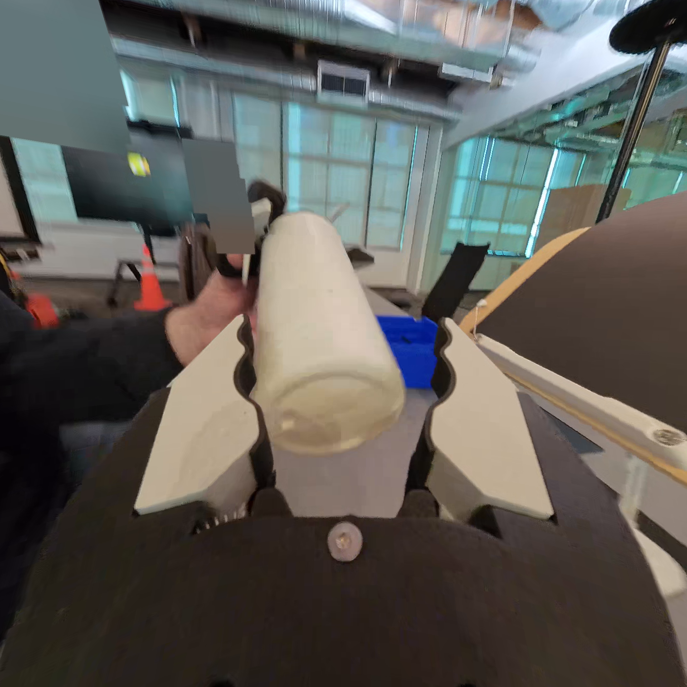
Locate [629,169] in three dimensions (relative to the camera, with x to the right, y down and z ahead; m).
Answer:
(3.877, -2.364, 3.907)

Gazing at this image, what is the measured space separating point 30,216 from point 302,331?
884 mm

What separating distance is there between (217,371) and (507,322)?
37.0cm

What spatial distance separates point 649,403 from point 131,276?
18.203 feet

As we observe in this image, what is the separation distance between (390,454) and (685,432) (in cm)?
28.8

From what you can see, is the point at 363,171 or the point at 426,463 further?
the point at 363,171

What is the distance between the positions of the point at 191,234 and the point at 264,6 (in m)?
2.242

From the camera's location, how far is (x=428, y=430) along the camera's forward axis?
2.94 inches

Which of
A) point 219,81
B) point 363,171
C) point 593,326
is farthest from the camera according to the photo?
point 363,171

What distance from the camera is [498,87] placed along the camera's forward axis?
134.63 inches

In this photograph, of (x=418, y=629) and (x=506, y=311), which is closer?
(x=418, y=629)

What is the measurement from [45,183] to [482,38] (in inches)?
225.79

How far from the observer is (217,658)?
0.125ft

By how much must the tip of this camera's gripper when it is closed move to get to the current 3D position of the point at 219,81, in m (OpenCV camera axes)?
(-1.566, -3.303, 3.497)

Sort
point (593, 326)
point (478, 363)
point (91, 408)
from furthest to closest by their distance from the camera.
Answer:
point (91, 408) → point (593, 326) → point (478, 363)

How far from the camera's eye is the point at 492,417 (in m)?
0.079

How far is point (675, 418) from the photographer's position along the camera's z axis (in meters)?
0.205

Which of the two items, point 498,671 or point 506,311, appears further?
point 506,311

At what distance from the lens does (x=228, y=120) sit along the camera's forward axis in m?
4.317

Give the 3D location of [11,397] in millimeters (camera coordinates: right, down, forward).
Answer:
(-349, 57, 303)

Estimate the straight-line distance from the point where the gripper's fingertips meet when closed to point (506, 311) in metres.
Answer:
0.313

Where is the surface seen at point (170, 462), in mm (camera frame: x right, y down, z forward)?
(-40, 27, 66)

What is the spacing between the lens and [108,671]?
0.121ft

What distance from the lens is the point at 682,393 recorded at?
0.212 metres

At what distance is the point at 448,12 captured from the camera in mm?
2678

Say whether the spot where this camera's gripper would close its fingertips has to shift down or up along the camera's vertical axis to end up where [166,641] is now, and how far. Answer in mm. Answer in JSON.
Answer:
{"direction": "down", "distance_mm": 55}

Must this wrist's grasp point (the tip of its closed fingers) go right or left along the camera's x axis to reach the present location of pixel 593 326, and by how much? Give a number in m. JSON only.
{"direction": "right", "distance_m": 0.250}
